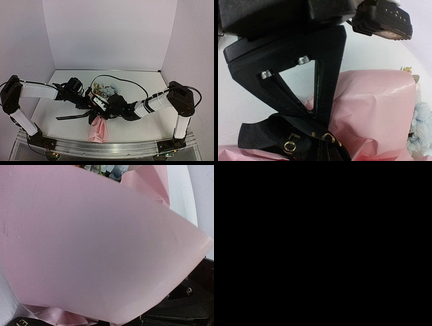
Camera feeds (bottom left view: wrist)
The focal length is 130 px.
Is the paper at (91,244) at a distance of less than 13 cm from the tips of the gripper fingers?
Yes.
